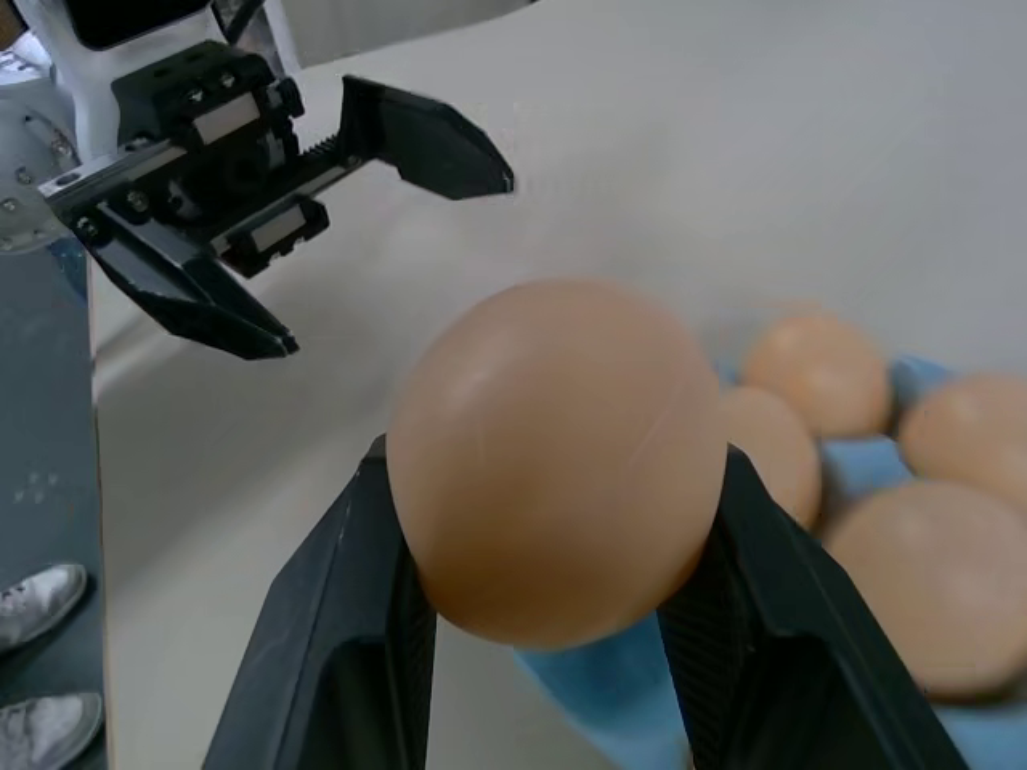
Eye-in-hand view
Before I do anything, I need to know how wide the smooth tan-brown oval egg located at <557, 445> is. ~1.4 inches.
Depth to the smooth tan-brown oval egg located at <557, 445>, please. ~2.4 inches.
